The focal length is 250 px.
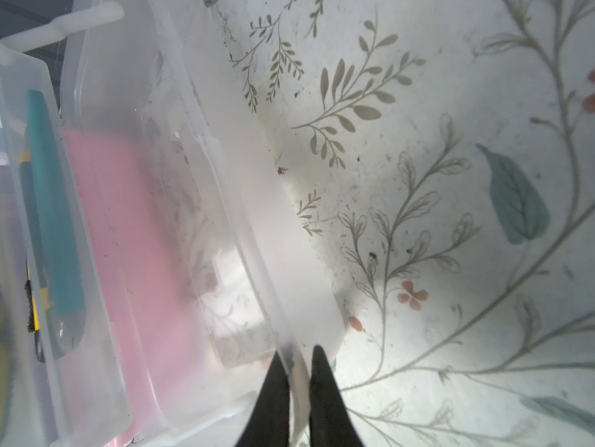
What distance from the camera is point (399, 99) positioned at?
0.342 ft

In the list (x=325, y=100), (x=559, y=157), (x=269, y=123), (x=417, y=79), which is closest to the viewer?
(x=559, y=157)

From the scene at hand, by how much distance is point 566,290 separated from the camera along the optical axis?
8.0 centimetres

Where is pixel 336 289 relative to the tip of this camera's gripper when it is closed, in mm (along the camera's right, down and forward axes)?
(21, -16, 38)

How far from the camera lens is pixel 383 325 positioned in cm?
11.9

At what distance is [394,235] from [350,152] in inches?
1.66

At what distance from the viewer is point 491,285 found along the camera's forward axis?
92 millimetres

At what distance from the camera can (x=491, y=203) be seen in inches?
3.52

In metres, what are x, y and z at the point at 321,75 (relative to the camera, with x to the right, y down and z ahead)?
(0.012, -0.070, 0.126)

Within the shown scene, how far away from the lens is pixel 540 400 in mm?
87

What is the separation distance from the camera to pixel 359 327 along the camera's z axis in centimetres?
12.8

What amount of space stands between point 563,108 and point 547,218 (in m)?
0.032

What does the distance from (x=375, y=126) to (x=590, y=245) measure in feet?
0.265

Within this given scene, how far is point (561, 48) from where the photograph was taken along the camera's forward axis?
0.245ft

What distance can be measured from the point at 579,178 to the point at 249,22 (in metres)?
0.173

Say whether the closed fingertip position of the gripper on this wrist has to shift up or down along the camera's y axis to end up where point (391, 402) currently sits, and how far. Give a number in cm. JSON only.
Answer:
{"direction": "down", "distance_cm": 3.2}

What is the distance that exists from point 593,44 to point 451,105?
1.43 inches

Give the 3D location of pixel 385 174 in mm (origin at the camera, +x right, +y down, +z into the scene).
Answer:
(40, -21, 111)

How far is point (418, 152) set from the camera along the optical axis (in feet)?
0.336

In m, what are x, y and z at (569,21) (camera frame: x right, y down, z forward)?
(0.082, -0.057, 0.073)

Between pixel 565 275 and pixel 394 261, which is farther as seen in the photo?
pixel 394 261

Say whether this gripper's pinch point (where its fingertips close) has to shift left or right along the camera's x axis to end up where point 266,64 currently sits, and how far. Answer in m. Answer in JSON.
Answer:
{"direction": "left", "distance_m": 0.019}

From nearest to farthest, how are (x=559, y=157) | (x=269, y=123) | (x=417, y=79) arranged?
(x=559, y=157) → (x=417, y=79) → (x=269, y=123)

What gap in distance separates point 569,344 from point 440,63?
0.101m

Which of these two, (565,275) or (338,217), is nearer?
(565,275)

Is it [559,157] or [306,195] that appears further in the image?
[306,195]

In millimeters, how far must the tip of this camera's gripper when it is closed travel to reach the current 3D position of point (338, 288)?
46
